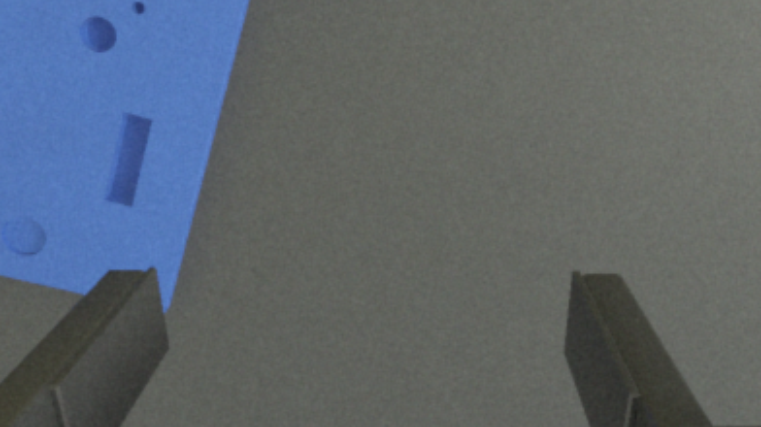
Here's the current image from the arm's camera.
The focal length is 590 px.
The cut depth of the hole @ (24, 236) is 0.3 centimetres.
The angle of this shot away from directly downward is 21 deg.
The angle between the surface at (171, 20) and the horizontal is 0 deg.
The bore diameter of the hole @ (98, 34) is 1.4 centimetres.
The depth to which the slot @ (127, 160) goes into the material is 0.8 centimetres.
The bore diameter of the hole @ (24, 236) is 1.8 centimetres.
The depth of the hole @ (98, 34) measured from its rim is 0.7 centimetres.
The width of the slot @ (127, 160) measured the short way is 1.2 centimetres.
